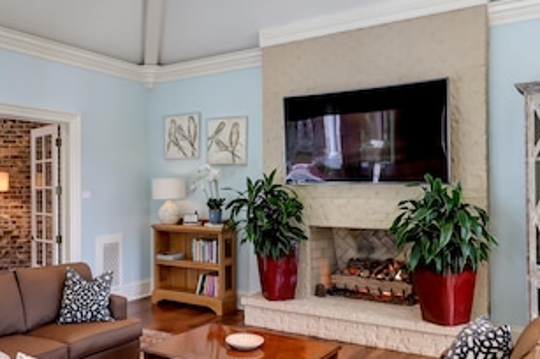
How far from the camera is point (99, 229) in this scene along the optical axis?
19.3 ft

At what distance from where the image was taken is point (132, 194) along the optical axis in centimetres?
636

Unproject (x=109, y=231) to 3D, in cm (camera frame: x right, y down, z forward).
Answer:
(-189, 61, 602)

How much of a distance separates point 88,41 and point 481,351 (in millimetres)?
4839

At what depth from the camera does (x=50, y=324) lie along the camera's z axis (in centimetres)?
358

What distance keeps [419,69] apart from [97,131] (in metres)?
3.48

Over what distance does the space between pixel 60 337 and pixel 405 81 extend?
3.55 m

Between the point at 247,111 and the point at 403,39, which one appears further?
the point at 247,111

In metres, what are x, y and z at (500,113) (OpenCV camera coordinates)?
(1.89, -0.55, 4.68)

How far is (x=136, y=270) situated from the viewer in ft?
20.8

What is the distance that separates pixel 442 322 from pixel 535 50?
2327mm

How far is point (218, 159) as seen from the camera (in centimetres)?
609

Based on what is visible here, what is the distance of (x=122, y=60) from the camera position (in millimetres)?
6177

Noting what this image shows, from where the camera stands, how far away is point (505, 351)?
95.4 inches

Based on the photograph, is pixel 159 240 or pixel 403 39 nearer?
pixel 403 39

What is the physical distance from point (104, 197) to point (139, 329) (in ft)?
8.62

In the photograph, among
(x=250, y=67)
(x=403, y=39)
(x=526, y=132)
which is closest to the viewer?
(x=526, y=132)

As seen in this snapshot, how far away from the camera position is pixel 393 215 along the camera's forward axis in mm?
4952

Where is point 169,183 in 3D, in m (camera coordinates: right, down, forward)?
(-1.16, 0.05, 5.93)

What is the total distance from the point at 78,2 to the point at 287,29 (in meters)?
2.10

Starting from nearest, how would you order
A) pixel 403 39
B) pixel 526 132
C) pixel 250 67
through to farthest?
pixel 526 132
pixel 403 39
pixel 250 67

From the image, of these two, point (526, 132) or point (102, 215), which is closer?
point (526, 132)

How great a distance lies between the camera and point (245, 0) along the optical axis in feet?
17.3
